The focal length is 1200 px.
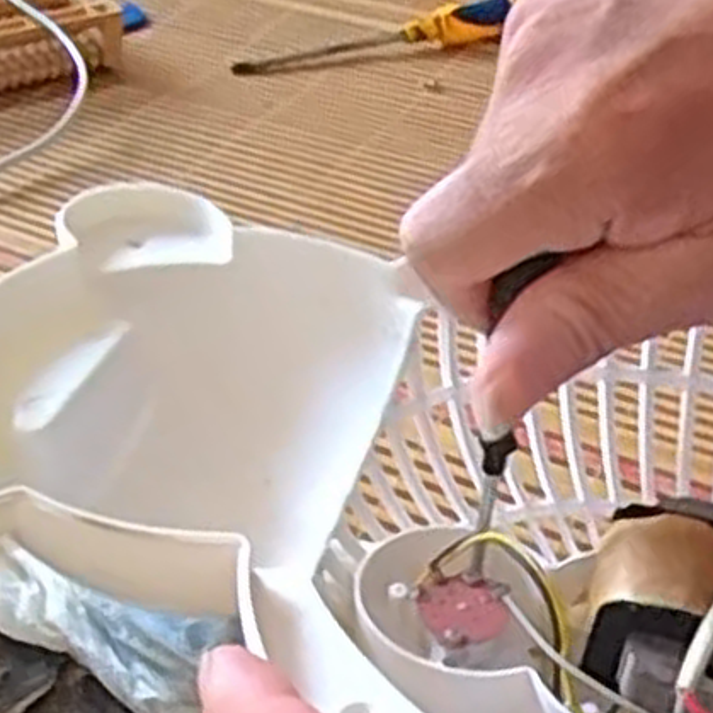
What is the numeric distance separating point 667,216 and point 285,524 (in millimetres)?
135

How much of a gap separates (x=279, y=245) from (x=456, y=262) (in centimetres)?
9.3

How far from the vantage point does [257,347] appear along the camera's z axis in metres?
0.364

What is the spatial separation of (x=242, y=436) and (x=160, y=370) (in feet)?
0.106

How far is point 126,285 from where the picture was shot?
36.3 centimetres

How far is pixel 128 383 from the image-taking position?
0.354 meters

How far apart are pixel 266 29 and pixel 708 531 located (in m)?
0.491

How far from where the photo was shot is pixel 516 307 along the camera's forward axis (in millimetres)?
292

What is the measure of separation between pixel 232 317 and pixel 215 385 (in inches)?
0.87

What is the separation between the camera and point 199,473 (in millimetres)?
348

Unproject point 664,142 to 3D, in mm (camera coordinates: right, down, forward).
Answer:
(64, -44, 265)

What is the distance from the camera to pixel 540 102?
0.278 metres

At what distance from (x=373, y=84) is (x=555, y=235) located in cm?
40.6

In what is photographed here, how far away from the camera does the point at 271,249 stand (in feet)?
1.218

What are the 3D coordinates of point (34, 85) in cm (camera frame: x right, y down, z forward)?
(-16.9, -14.0, 63.3)

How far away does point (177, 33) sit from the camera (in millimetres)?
716

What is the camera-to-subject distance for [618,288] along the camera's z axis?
28.4 cm

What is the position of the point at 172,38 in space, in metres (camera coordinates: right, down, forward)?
(-0.108, -0.182, 0.712)
